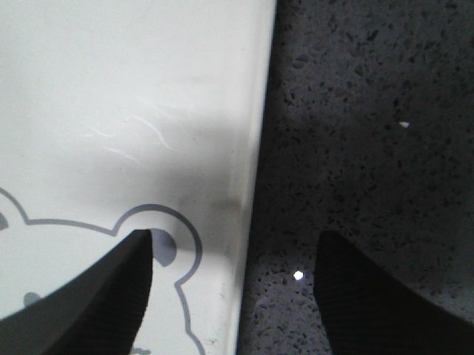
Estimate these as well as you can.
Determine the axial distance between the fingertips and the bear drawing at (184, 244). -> 0.7in
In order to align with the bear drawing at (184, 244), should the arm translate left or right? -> Left
